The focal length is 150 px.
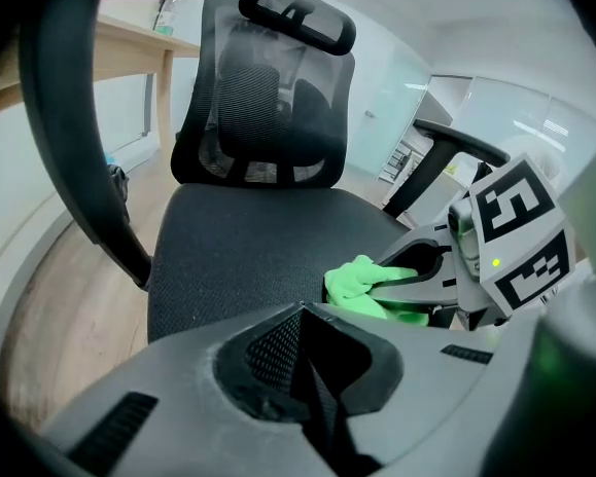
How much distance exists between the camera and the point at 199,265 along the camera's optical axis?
0.13 meters

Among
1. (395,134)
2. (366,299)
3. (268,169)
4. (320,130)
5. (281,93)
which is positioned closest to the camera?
(366,299)

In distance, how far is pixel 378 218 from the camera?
0.33 meters

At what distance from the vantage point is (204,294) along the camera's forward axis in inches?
4.42

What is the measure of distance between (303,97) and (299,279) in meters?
0.43

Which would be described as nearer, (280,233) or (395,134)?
(280,233)

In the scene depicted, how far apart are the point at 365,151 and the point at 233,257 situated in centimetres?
316.0

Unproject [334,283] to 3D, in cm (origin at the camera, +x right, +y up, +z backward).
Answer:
(3.6, -4.6, -15.3)

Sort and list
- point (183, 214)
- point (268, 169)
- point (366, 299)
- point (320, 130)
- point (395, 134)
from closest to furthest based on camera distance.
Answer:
1. point (366, 299)
2. point (183, 214)
3. point (320, 130)
4. point (268, 169)
5. point (395, 134)

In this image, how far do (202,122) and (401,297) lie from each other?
0.40m

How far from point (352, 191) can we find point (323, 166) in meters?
1.63

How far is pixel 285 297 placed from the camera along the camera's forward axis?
14.0 centimetres

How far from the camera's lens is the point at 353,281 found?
0.487 ft

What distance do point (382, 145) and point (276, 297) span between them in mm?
3318

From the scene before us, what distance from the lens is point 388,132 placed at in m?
2.22

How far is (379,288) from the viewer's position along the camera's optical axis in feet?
0.46

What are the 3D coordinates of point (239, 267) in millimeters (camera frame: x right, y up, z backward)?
(-57, -29, -147)

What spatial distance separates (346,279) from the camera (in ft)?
0.50

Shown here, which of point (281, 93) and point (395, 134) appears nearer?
point (281, 93)

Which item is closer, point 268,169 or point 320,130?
point 320,130

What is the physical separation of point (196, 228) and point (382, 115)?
3.22 meters

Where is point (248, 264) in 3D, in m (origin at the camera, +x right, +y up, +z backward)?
(-0.050, -0.027, -0.154)

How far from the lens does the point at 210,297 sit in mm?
113
